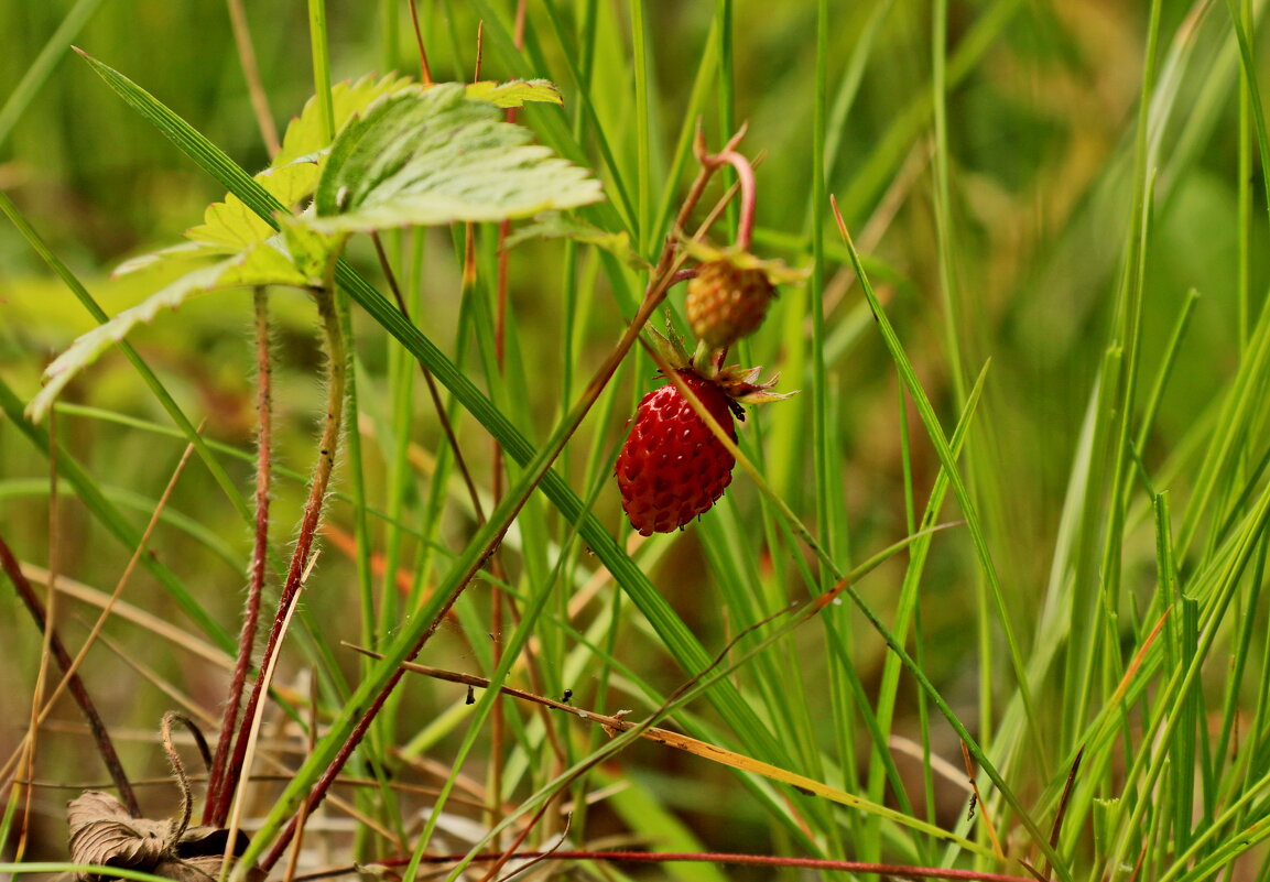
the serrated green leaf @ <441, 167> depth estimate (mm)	135
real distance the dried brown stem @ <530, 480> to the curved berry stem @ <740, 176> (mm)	31
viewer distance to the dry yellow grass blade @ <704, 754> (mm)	169
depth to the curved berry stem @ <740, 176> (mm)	134
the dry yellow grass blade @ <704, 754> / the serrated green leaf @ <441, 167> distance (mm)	70
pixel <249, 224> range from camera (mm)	149
